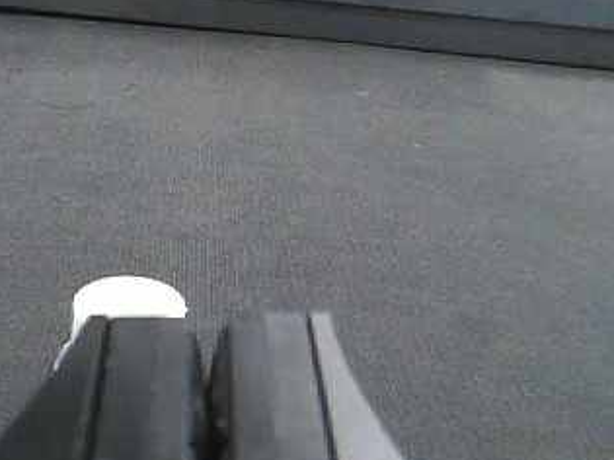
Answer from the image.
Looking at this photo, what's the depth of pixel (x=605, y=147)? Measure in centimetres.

~77.0 centimetres

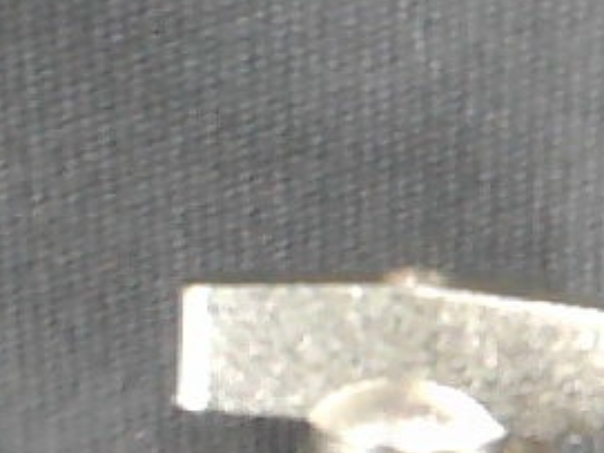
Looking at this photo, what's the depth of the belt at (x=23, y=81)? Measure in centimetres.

~15.1 centimetres

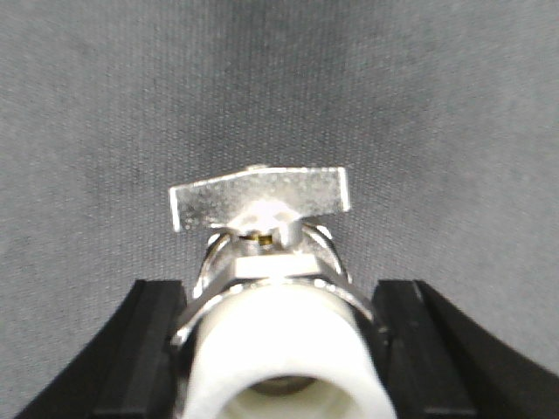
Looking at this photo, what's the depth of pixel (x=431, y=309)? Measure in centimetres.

~9.5 centimetres

